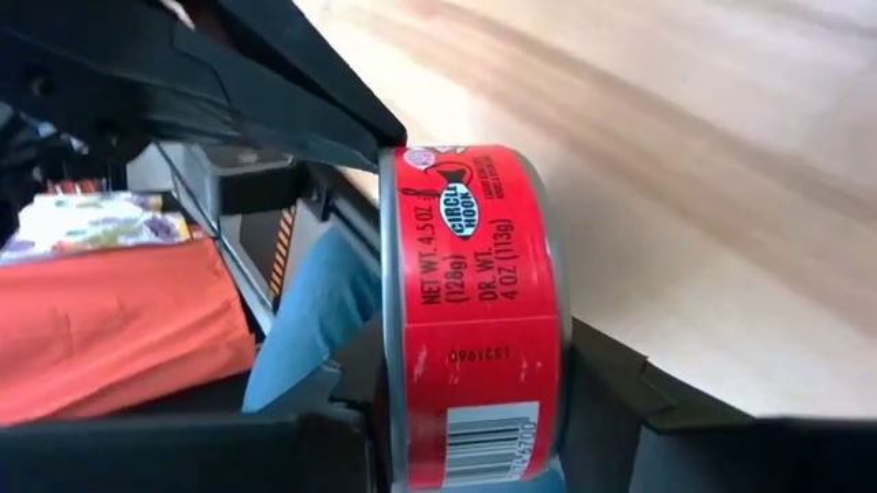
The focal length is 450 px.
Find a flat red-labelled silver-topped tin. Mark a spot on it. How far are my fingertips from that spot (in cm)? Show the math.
Where the fingertips would meet: at (482, 324), depth ≈ 10.9 cm
Flat red-labelled silver-topped tin: at (473, 322), depth ≈ 7.5 cm
Ahead = object depth - fingertip depth = 7.5 - 10.9 = -3.4 cm
Right of the fingertips ≈ -0.5 cm
Down from the fingertips ≈ -0.6 cm
Straight-line distance = √(ahead² + right² + down²) = √((-3.4)² + (-0.5)² + (-0.6)²) = 3.5 cm
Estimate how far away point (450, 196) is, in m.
0.085
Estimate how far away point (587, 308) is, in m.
0.155
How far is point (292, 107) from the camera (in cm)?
10.6
